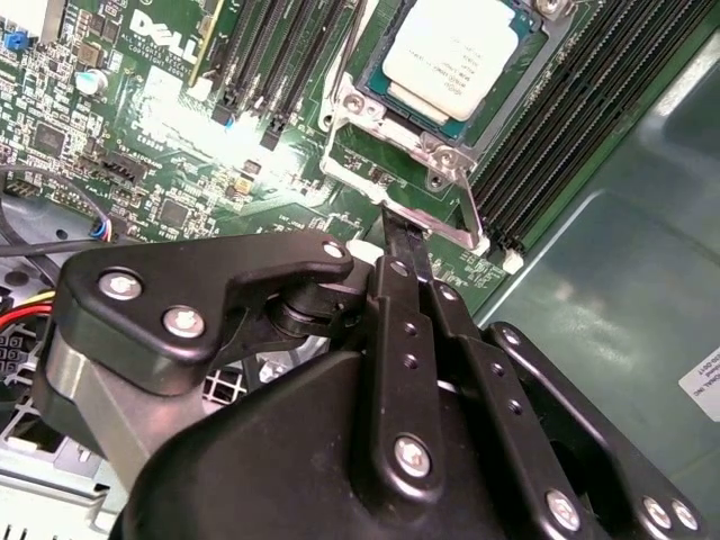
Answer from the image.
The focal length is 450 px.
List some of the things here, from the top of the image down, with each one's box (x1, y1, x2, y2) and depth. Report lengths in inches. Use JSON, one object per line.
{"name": "black RAM slot", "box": [253, 0, 316, 107], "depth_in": 7.2}
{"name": "green motherboard", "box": [0, 0, 642, 312], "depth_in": 7.4}
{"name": "black RAM slot", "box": [508, 0, 713, 238], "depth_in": 8.4}
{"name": "black RAM slot", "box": [234, 0, 289, 101], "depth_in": 7.0}
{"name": "black RAM slot", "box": [474, 0, 637, 208], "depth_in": 8.0}
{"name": "black RAM slot", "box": [213, 0, 278, 125], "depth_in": 6.8}
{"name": "black RAM slot", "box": [482, 1, 667, 231], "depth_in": 7.5}
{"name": "black RAM slot", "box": [479, 1, 663, 224], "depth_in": 7.3}
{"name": "metal CPU socket bracket", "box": [321, 74, 490, 255], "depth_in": 7.2}

